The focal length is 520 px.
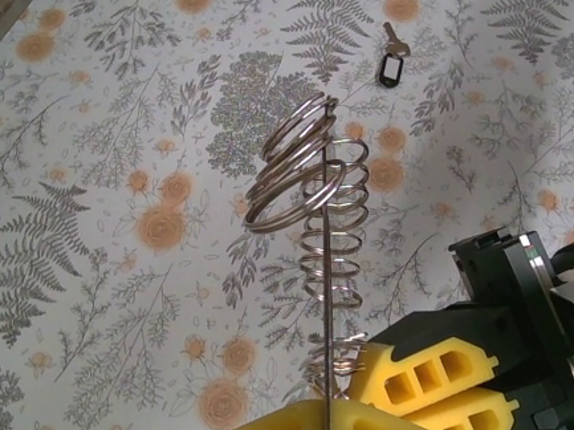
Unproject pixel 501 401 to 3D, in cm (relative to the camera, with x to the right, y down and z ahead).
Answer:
(8.0, 6.9, 18.4)

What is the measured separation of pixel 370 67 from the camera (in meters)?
0.56

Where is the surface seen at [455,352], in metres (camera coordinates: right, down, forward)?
(0.064, 0.052, 0.190)

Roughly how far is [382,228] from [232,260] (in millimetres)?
144

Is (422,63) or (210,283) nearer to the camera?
(210,283)

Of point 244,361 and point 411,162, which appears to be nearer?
point 244,361

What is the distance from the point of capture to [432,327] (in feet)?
0.63

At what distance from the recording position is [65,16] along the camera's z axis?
1.985ft

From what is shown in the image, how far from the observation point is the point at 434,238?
481 mm

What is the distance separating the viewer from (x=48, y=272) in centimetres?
48.2

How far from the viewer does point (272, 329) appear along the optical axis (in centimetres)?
45.2

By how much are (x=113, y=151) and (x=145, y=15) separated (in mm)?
179

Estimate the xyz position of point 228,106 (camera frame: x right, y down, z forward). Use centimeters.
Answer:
(-6.0, -11.2, 54.8)

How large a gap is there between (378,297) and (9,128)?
41.1 cm

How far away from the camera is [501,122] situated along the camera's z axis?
529mm

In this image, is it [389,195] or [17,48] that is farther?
[17,48]

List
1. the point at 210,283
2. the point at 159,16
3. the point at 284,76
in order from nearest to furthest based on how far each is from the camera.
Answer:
the point at 210,283 → the point at 284,76 → the point at 159,16

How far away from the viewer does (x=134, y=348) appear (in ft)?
1.48

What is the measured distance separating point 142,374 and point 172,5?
410 millimetres

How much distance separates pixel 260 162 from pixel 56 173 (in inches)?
7.95

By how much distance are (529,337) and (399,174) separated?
330 millimetres

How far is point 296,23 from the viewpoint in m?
0.59

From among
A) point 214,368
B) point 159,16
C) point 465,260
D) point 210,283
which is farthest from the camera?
point 159,16
